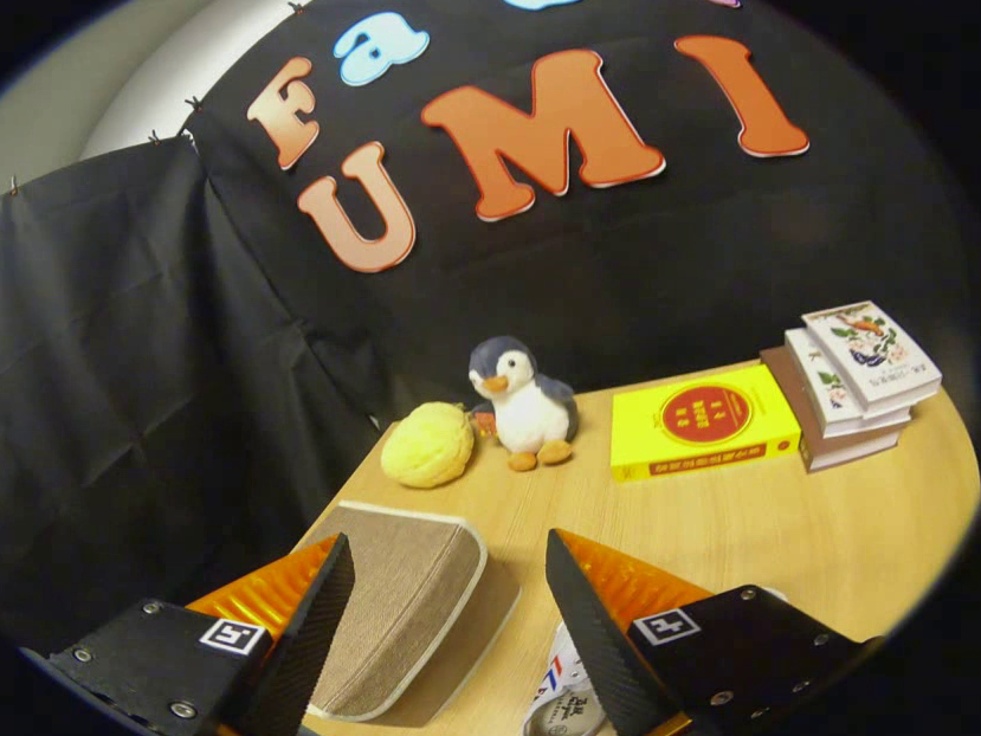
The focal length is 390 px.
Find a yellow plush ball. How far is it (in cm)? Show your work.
Position in the image: (427, 445)
Opposite edges: (381, 446), (473, 446)
Size in pixels = 473 − 381 = 92 px
True size ≈ 15.3 cm
Distance = focal length × true size / size in pixels = 390 × 15.3 / 92 = 64.9 cm
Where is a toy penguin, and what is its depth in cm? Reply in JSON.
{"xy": [528, 406], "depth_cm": 55.6}
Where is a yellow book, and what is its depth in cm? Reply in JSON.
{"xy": [701, 421], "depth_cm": 43.6}
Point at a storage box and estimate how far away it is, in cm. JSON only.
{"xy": [395, 601], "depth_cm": 25.9}
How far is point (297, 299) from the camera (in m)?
1.04
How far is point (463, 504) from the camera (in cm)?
57.6
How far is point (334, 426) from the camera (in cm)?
110.9
